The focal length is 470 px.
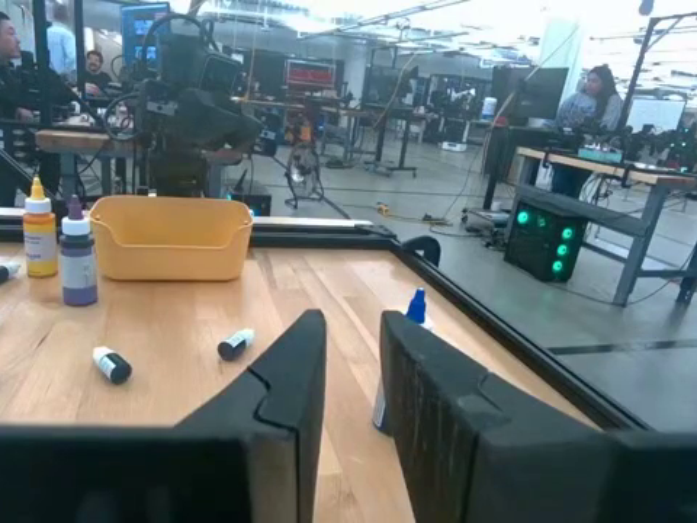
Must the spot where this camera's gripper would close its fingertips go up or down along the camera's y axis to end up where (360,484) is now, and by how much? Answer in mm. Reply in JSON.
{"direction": "down", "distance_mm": 133}

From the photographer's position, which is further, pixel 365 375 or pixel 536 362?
pixel 536 362

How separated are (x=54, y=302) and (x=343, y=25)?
467.6cm

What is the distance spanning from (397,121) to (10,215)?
457.2 cm

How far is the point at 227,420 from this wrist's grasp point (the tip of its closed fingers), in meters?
0.054

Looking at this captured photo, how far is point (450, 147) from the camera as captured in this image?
497.3 cm

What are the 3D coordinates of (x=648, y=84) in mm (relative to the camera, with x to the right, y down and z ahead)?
(2377, -1407, 3917)

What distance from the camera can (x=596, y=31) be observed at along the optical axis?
4114 mm

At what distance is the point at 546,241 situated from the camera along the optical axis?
347.6cm

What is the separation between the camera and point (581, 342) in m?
2.632

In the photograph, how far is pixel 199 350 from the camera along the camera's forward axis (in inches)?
17.55

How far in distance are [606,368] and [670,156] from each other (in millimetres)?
1716

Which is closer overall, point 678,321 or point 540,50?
point 678,321

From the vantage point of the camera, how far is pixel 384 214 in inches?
159.49

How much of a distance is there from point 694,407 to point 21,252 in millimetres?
2586

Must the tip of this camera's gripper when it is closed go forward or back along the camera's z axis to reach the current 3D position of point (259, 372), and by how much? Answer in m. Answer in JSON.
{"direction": "back", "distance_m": 0.037}

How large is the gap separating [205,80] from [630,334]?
2.943 metres

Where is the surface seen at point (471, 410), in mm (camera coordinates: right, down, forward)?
(16, 20, 64)

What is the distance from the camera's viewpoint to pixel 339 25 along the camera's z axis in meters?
4.529

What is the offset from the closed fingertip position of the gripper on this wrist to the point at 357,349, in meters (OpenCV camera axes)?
(0.008, 0.074, 0.385)

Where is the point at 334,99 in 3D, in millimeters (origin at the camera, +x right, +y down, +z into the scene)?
(-150, -1634, 4721)

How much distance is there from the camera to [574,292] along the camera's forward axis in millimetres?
3370

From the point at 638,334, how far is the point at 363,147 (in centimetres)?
309.9

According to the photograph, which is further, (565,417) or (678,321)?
(678,321)

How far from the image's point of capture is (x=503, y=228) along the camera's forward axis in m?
4.098

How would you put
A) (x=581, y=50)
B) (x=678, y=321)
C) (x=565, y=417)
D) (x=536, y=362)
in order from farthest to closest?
(x=581, y=50)
(x=678, y=321)
(x=536, y=362)
(x=565, y=417)

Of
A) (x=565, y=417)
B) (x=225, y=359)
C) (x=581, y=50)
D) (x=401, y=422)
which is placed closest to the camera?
(x=565, y=417)
